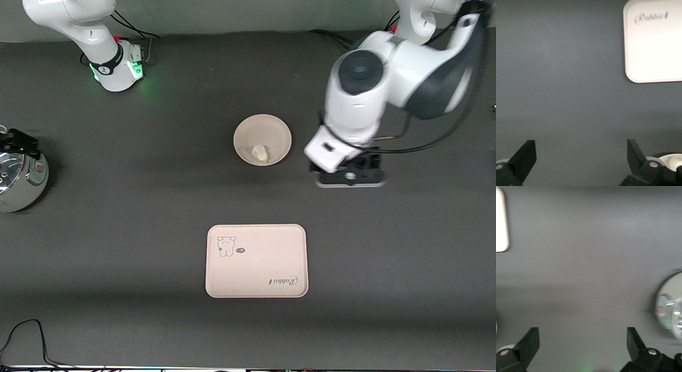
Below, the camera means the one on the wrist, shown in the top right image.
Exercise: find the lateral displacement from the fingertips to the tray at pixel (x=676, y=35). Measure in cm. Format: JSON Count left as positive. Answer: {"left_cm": -23.3}
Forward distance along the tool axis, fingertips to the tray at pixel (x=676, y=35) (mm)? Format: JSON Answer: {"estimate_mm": 266}
